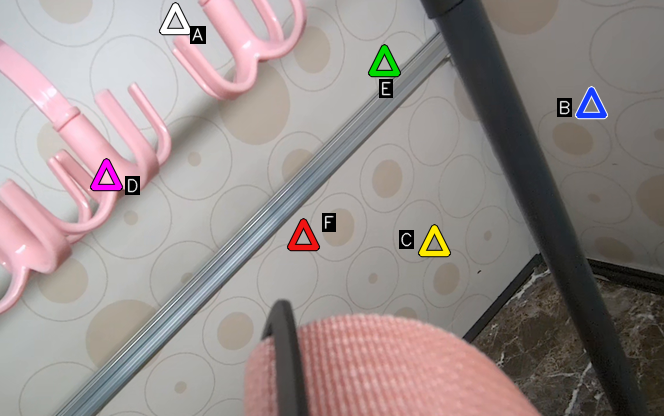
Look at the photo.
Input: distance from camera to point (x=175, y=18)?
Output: 482 mm.
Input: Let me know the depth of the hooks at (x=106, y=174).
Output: 142 mm.
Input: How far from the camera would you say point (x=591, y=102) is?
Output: 617 mm.
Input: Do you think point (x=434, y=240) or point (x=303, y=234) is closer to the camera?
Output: Point (x=303, y=234).
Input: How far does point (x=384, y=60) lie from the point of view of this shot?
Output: 637 mm.
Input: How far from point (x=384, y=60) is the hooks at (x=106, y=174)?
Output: 557 mm.
